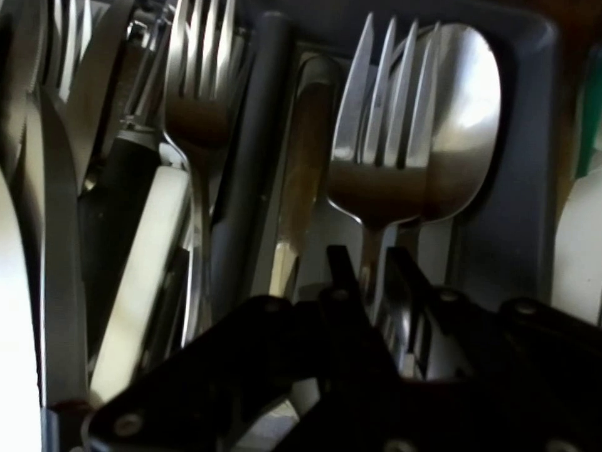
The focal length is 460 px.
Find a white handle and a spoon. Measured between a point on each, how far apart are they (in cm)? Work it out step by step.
White handle: at (142, 283), depth ≈ 18.2 cm
Spoon: at (468, 126), depth ≈ 18.6 cm
Offset in the image plane ≈ 14.5 cm
Depth offset = 18.6 − 18.2 = 0.4 cm
Total distance = √(offset in the image plane² + depth offset²) = √(14.5² + 0.4²) = 14.5 cm
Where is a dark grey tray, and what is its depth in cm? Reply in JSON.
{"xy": [512, 207], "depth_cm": 17.9}
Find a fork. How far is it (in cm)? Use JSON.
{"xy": [380, 189], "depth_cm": 18.3}
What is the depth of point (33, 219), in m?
0.171
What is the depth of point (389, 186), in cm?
18.3
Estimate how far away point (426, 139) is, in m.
0.186
